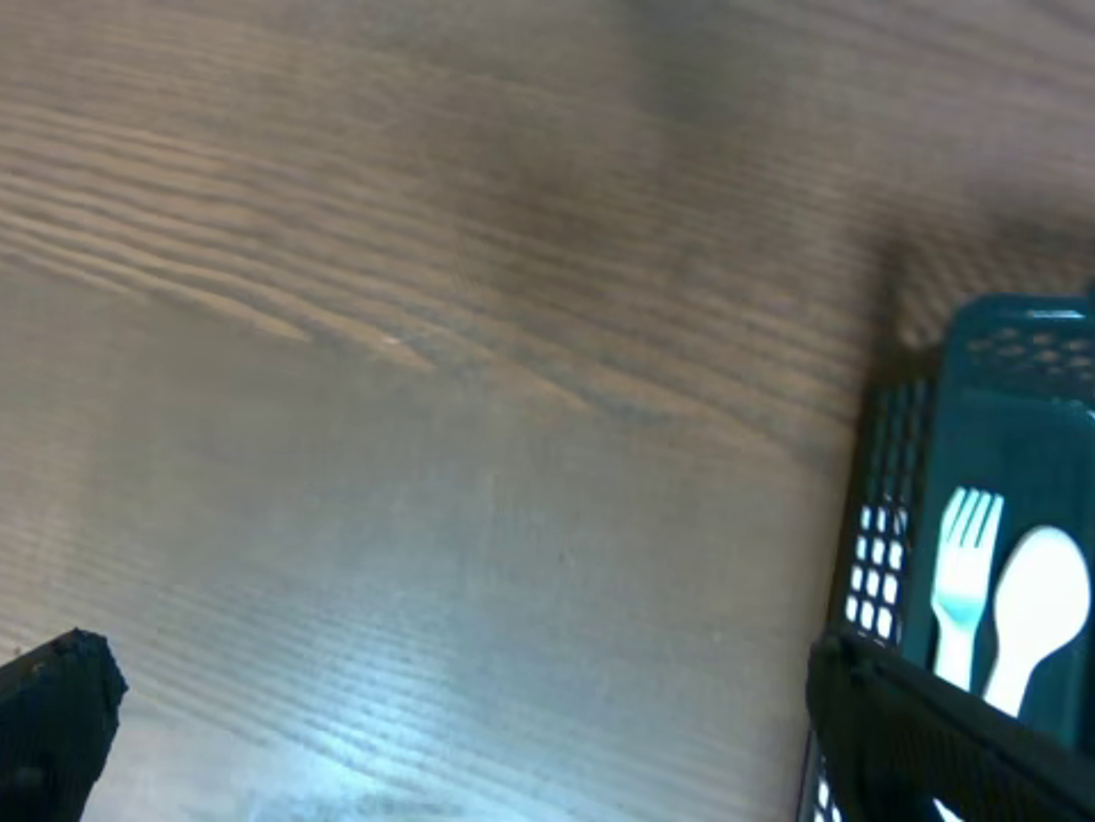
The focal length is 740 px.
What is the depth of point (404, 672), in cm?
32.8
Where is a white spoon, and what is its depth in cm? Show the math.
Location: (1045, 597)
Edges: (995, 617), (1081, 627)
Size in the image = √((1081 - 995)² + (627 - 617)²) = 87 px
Actual size ≈ 3.4 cm
Depth = focal length · actual size / size in the image = 740 · 3.4 / 87 = 28.9 cm
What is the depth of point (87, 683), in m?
0.090
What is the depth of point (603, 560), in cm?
32.7
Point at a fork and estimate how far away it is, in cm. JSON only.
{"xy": [975, 510], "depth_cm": 31.4}
